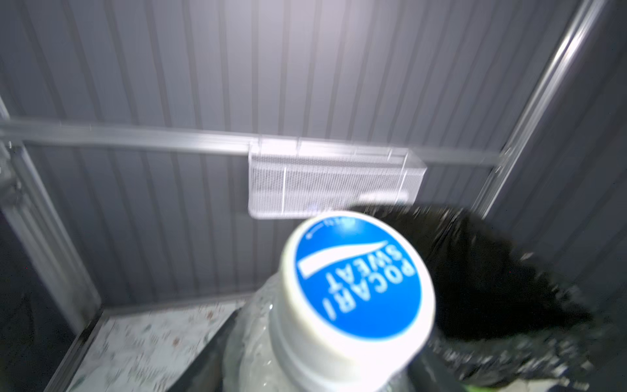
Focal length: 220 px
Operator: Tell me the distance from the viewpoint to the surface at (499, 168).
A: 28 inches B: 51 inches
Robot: A
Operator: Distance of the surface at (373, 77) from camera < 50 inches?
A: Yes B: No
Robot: A
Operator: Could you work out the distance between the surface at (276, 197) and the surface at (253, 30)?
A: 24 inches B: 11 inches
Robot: B
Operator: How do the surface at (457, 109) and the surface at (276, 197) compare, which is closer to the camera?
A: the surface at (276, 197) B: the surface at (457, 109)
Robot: A
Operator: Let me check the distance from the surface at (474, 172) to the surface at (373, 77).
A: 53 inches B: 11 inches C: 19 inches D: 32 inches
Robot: C
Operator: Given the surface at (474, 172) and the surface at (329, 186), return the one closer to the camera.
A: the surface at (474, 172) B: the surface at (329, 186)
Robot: B
